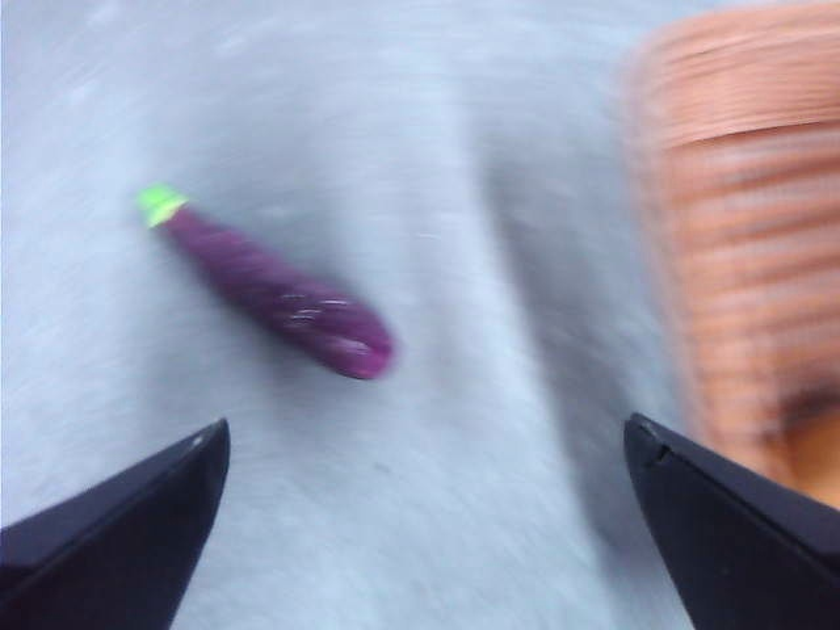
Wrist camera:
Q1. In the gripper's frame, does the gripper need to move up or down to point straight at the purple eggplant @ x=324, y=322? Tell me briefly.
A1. It's down in the gripper's frame.

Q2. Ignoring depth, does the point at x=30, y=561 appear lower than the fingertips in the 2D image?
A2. Yes.

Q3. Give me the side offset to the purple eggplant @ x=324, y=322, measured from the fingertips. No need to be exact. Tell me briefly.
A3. It comes to 56 millimetres left.

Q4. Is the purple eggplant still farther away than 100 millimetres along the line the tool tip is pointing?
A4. Yes.

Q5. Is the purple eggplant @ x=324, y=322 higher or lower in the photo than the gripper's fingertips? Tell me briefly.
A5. In the photo, the purple eggplant @ x=324, y=322 appears higher than the gripper's fingertips.

